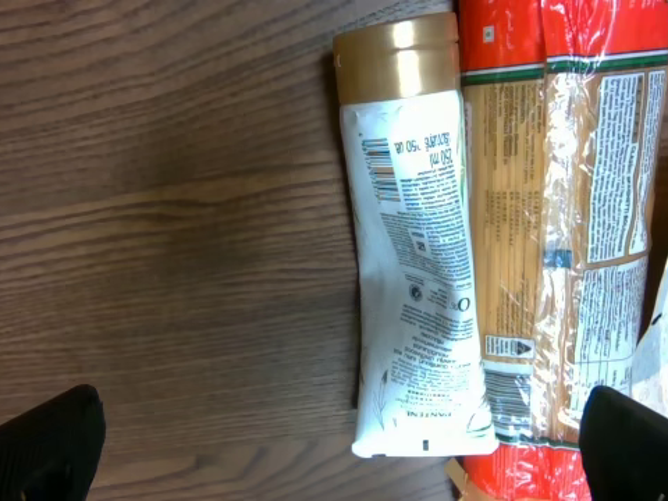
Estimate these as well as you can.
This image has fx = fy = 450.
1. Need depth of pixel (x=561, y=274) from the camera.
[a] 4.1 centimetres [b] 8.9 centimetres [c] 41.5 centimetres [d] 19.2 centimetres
[d]
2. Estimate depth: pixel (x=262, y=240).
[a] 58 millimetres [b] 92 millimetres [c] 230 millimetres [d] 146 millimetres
[c]
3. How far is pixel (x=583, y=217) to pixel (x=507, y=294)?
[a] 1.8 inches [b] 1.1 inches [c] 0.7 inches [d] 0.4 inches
[a]
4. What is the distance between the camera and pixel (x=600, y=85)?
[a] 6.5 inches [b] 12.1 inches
[a]
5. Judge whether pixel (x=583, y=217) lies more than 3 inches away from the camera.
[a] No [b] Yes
[b]
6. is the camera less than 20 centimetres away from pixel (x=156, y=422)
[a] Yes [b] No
[b]
